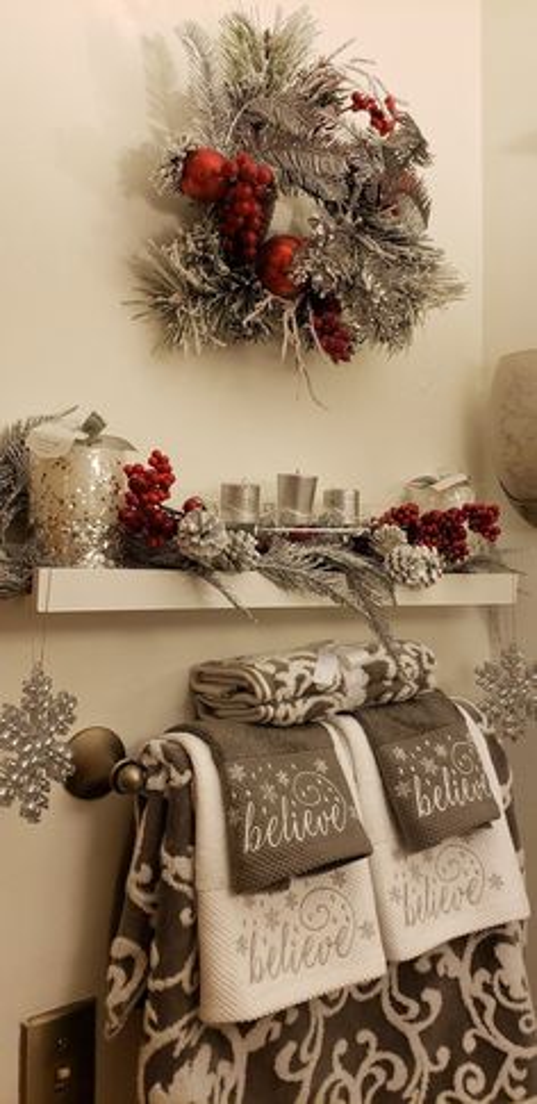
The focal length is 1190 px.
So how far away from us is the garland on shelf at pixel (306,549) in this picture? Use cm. 149.3cm
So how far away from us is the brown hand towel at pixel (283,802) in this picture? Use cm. 138.8cm
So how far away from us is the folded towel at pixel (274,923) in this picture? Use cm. 137.2cm
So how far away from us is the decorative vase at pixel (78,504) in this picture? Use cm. 134.9cm
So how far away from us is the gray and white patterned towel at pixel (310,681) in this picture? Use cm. 146.8cm
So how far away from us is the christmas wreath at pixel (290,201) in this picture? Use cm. 162.0cm
